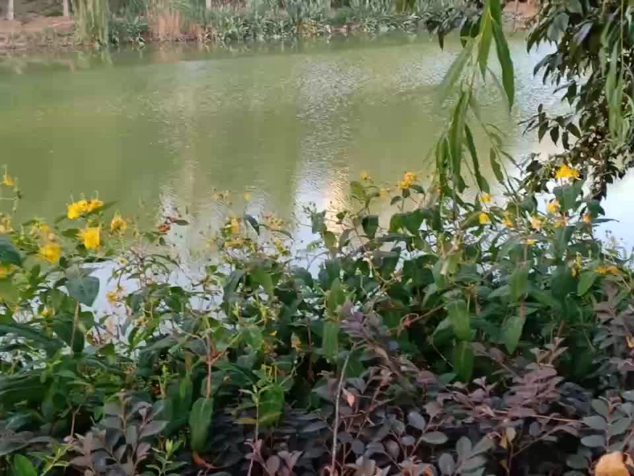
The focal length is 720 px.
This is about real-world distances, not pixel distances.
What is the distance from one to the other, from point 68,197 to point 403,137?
211 centimetres

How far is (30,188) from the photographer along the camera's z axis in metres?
3.69

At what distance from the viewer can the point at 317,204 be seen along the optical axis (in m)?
3.19

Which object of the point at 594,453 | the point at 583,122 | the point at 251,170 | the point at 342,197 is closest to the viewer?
the point at 594,453

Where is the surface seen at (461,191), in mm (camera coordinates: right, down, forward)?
(213, -69, 1070)

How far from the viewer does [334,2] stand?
38.1 feet

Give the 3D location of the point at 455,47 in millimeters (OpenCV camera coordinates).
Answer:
(1571, -2164, 8219)

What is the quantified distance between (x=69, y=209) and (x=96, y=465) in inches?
16.7

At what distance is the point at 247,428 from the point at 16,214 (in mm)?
2617

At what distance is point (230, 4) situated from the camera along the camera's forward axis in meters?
12.0

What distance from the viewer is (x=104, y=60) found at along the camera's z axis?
943 cm

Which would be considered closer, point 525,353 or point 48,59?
point 525,353

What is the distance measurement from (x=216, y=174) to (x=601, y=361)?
3.15m

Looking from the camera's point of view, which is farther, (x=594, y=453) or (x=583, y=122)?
(x=583, y=122)

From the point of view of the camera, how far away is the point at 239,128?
5.06 metres

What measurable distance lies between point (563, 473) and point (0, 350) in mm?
643

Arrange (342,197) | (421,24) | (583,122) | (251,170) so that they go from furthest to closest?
(251,170) → (342,197) → (421,24) → (583,122)

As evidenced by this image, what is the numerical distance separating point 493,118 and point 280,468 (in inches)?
175

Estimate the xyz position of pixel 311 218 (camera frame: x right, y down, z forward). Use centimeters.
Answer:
(-1, -3, 123)

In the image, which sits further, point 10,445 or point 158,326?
point 158,326

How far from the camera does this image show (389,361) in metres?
0.80

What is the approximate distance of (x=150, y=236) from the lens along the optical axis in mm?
1153

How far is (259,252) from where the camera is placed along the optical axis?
1248 millimetres
